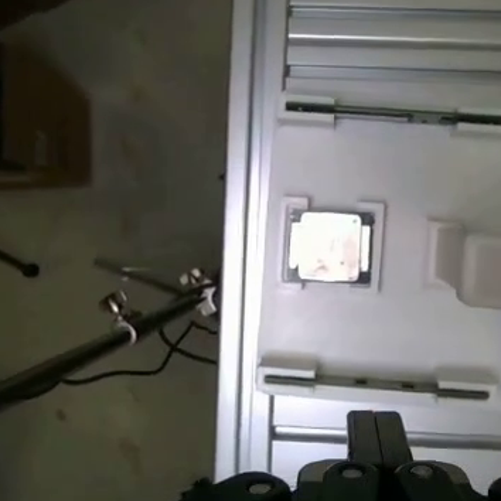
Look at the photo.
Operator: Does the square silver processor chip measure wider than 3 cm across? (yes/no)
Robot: yes
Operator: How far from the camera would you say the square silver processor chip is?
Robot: 34.5 cm
